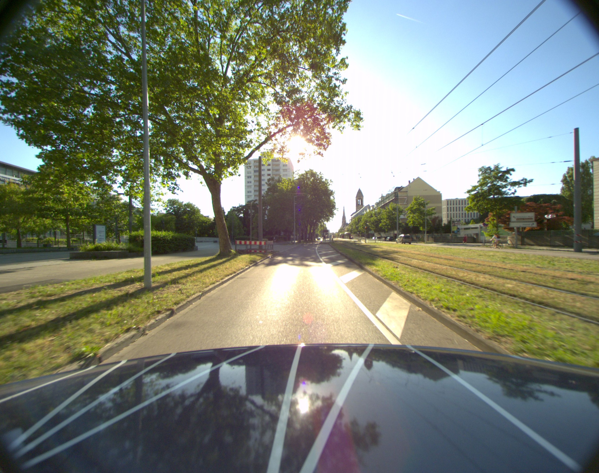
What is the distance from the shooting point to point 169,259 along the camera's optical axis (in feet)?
42.6

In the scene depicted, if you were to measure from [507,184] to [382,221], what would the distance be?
5297 cm

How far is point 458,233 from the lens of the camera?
41.8m

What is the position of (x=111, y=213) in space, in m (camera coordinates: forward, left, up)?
(38.27, 34.32, 4.59)

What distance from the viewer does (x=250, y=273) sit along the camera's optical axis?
962 centimetres

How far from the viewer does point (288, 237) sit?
76947mm

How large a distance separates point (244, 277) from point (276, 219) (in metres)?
39.6

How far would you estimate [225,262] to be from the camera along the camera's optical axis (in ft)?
37.9

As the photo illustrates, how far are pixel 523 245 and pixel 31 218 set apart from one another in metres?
53.0

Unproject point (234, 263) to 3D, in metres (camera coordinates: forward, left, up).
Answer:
(11.21, 3.52, -1.34)

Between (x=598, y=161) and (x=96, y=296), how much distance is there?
4074 inches

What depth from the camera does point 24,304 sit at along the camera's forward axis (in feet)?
15.1

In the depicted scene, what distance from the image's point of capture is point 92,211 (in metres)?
20.2

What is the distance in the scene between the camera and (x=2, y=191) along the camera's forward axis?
58.9 feet

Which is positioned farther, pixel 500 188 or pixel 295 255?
pixel 500 188

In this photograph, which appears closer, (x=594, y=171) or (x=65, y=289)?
(x=65, y=289)

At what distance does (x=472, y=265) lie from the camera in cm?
967

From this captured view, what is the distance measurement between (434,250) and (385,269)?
14.6m

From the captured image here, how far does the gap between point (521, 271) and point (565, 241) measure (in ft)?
78.6

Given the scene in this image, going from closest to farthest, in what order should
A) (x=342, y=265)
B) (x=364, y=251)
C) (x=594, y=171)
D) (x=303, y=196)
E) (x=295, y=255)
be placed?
(x=342, y=265), (x=295, y=255), (x=364, y=251), (x=303, y=196), (x=594, y=171)

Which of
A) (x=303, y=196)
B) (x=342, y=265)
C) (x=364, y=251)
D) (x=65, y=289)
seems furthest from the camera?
(x=303, y=196)

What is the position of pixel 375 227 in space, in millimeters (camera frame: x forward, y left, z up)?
(79036, -28150, 4357)

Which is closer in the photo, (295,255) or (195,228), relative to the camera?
(295,255)
